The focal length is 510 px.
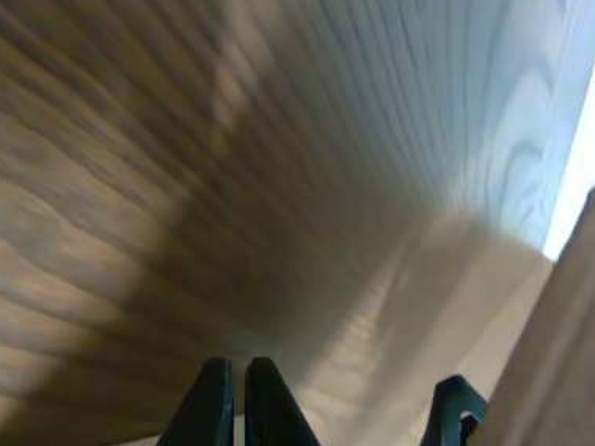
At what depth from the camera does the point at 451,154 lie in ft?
0.904

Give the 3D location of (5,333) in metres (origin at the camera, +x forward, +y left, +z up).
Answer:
(0.108, 0.066, -0.025)

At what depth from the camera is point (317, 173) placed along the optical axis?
179 millimetres

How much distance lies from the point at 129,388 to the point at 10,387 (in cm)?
4.8

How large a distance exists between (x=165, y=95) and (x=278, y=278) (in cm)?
11.0

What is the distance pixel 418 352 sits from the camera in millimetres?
580

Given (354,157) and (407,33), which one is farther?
(354,157)

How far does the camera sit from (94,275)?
12.1cm

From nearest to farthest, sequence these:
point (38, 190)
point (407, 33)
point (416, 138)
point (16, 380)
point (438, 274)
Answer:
point (38, 190) → point (16, 380) → point (407, 33) → point (416, 138) → point (438, 274)

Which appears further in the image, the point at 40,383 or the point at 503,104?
the point at 503,104

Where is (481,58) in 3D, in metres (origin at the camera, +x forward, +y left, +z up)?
(0.232, -0.080, 0.072)

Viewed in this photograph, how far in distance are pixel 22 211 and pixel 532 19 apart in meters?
0.248

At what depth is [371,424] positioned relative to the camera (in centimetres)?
62.8

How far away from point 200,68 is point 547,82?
295 mm

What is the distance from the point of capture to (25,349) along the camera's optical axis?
11.7 cm

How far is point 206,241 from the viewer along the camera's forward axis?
14.9 cm

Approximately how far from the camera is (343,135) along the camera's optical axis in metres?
0.176

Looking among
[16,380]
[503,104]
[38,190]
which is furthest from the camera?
[503,104]

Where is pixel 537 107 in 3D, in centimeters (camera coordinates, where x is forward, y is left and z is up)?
(35.8, -15.9, 7.8)

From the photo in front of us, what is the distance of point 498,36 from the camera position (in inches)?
9.18

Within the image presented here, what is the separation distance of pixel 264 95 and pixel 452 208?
0.774 feet

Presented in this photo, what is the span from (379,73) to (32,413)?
0.481ft

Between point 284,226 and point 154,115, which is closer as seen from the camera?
point 154,115
